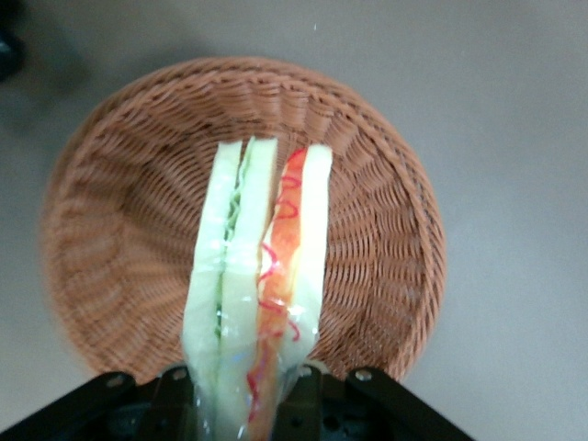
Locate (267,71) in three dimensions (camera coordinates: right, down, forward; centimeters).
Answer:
(-1.8, -9.8, 22.6)

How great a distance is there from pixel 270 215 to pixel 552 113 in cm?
26.9

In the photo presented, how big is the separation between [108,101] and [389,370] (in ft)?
0.890

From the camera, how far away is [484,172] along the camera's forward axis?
0.287 m

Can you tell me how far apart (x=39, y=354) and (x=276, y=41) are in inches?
13.91

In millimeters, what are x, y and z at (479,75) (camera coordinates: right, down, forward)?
(140, -115, 272)

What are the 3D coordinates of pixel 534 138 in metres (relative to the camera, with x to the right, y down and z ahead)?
(0.188, -0.069, 0.281)

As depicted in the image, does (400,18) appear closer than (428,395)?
Yes

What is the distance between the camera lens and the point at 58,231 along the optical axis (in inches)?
10.12

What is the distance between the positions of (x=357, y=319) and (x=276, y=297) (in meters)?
0.201

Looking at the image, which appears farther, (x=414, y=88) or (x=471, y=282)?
(x=471, y=282)

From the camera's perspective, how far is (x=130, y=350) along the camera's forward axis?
29.7cm

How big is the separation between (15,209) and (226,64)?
0.232 m

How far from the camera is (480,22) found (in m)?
0.264

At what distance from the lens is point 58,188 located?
24.8 cm

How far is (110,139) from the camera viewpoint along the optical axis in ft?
0.803

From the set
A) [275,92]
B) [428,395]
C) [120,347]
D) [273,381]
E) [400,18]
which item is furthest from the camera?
[428,395]

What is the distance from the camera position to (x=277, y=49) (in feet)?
0.893

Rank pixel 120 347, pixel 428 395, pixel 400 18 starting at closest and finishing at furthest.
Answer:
1. pixel 400 18
2. pixel 120 347
3. pixel 428 395

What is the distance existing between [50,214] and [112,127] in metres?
0.078

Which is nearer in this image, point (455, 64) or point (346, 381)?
point (346, 381)

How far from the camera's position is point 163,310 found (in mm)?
308

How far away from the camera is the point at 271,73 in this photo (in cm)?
22.3
